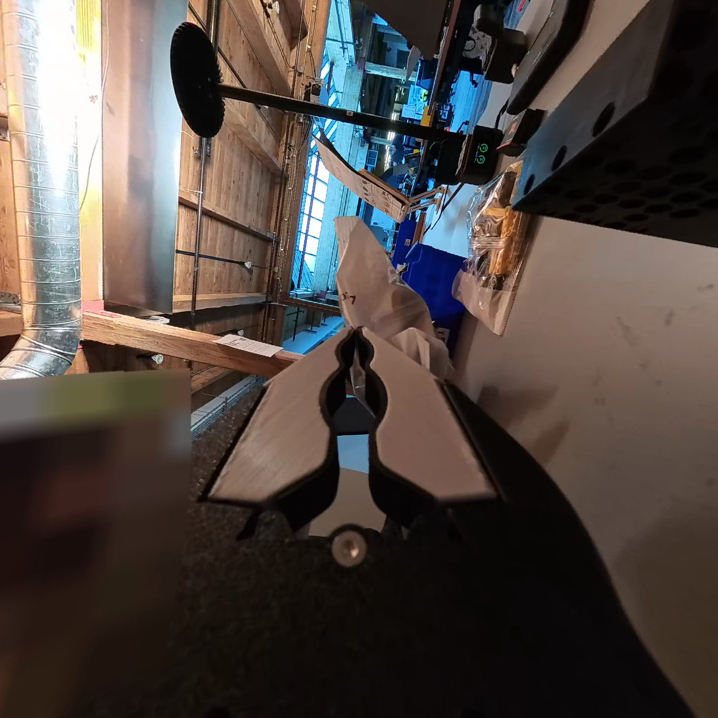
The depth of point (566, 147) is 8.1 centimeters.
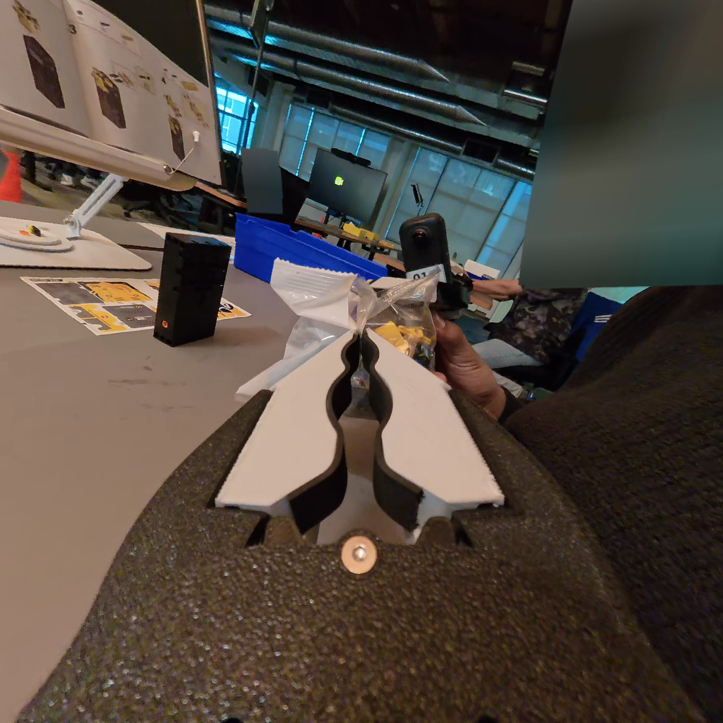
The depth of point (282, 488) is 6.7 centimeters.
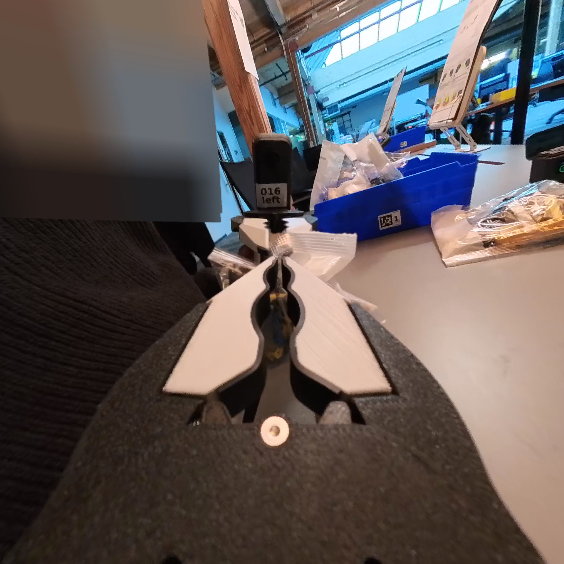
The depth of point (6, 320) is 15.0 centimeters.
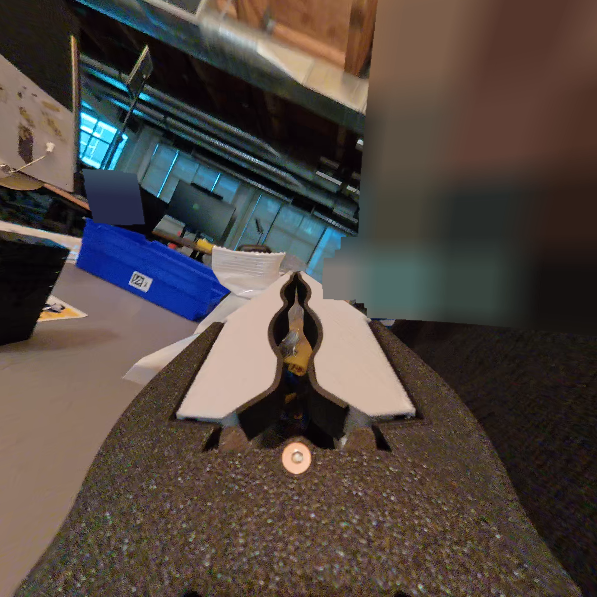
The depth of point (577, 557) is 11.4 centimeters.
